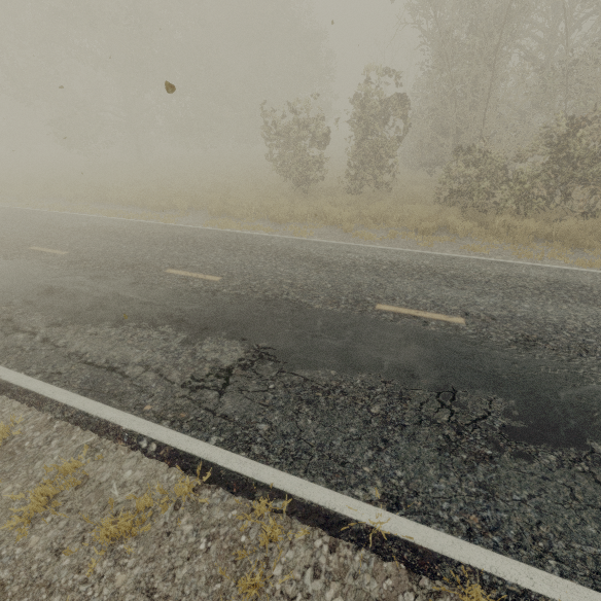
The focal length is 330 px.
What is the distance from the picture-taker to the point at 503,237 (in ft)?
32.9

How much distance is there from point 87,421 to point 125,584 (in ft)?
6.70

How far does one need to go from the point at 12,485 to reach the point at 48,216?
12896 millimetres

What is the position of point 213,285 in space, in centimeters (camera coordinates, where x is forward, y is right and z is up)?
(709, -185, 31)

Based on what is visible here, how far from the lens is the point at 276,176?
19.4m

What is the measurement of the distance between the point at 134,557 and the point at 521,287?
7.51 metres

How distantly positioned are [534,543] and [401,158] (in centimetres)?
2557

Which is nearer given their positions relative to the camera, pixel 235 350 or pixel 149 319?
pixel 235 350

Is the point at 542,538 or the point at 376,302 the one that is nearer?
the point at 542,538

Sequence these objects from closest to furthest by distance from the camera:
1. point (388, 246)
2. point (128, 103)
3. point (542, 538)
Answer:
point (542, 538) < point (388, 246) < point (128, 103)

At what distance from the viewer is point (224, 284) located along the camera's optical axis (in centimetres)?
711

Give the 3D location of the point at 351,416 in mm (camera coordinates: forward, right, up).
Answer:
(3930, 618, -1397)

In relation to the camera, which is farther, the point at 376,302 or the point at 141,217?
the point at 141,217

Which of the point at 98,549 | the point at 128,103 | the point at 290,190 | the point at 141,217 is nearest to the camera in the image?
the point at 98,549

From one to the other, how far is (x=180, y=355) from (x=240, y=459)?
2130 mm

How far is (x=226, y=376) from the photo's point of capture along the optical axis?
15.2 ft

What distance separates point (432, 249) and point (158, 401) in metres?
8.11

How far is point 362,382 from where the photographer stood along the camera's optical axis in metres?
4.40

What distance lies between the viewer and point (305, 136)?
551 inches

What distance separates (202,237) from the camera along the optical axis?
33.8ft

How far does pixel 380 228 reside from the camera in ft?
37.2

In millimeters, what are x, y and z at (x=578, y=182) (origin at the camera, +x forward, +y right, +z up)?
(10354, 8891, 3756)

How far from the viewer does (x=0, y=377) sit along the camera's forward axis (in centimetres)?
491
